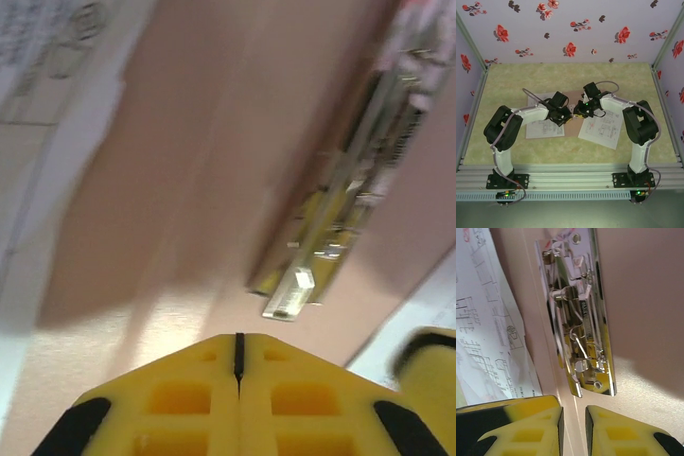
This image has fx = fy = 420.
Does the ray from the fingers go within 2 centimeters of the clip at 362,160?
No
my fingertips and the folder at 216,138: how far apart? (in cm) Round it. Reply in plain English.
About 4 centimeters.
how much further does the gripper need to advance to be level with the clip at 362,160
(in cm) Round it. Reply in plain English.
About 3 centimeters.
